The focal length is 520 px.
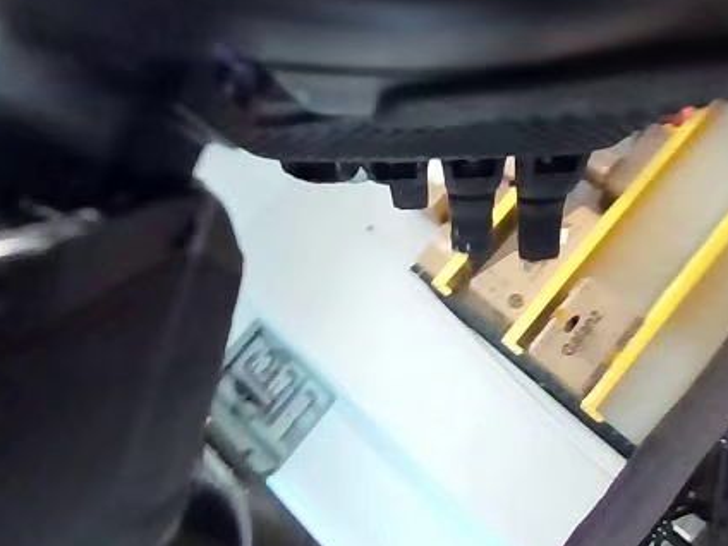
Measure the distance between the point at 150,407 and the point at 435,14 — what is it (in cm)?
5.7

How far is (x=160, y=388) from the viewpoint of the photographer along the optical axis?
6.8 cm

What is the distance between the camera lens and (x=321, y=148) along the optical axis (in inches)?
2.68

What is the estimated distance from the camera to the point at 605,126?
6.4cm

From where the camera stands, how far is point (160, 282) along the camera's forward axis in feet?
0.203

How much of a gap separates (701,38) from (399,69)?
30mm

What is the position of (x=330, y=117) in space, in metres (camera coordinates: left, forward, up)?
(0.004, 0.063, 0.019)

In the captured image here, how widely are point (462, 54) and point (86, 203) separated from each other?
4.4 cm

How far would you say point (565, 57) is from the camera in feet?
0.172

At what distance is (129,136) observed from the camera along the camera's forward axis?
5.9 centimetres

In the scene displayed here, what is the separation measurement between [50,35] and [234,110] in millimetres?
19

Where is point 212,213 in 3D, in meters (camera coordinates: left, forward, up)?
(0.019, 0.067, 0.007)

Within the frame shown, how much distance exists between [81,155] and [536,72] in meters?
0.051

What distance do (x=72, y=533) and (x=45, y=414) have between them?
20 millimetres

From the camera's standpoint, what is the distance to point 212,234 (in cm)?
6.7

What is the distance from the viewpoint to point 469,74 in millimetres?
55

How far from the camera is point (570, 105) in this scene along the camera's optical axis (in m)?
0.060

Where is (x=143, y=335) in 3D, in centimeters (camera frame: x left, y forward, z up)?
(2.6, 6.3, -0.7)
